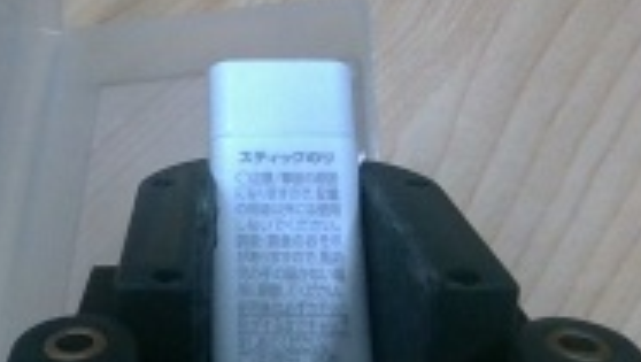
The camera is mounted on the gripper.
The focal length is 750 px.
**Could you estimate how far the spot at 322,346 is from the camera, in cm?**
9.0 cm.

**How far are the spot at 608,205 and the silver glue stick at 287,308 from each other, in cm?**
9.0 cm.

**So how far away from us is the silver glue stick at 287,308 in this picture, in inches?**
3.6 in.

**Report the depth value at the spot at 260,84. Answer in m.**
0.103 m.

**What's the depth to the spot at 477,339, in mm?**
77 mm.

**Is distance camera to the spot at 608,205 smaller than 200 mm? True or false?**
True.

